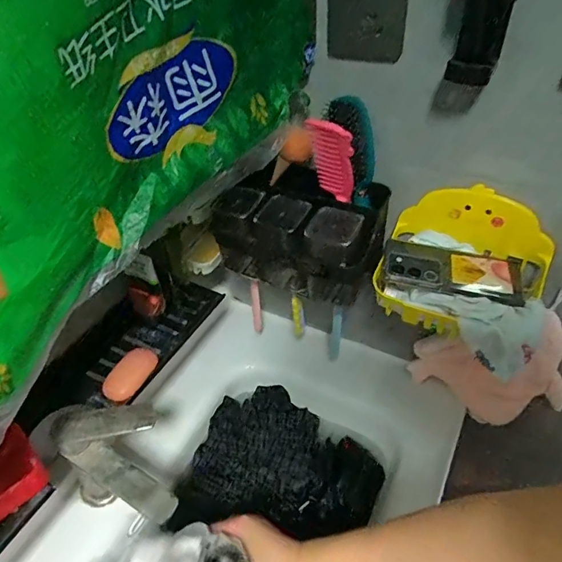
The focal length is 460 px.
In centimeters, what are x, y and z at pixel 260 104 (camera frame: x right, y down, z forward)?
(-2.3, -20.1, 52.1)

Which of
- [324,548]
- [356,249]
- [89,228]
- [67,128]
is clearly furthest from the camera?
[356,249]

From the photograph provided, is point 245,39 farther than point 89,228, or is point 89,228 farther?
point 245,39

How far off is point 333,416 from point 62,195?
570mm

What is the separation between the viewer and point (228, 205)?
1.918ft

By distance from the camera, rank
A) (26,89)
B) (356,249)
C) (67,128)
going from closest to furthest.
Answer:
1. (26,89)
2. (67,128)
3. (356,249)

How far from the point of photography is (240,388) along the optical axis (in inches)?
32.15

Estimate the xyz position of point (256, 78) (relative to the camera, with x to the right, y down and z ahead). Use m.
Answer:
(-0.027, -0.223, 0.505)

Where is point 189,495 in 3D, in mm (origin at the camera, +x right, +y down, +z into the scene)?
(-135, 318, 678)

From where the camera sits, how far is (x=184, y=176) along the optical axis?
47.8cm

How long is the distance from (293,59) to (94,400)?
491 millimetres

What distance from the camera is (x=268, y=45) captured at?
49.9cm

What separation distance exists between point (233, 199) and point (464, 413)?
48.4 cm

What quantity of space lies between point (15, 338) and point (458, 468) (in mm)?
675

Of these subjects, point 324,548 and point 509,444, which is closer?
point 324,548

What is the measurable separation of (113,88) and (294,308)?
426 millimetres

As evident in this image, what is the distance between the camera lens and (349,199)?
23.34 inches

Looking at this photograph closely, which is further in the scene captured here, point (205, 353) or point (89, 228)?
point (205, 353)

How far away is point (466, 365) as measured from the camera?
674mm

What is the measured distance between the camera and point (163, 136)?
45.1cm

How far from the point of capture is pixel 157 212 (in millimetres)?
463

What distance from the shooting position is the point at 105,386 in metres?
0.593

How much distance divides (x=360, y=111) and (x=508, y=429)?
527 mm
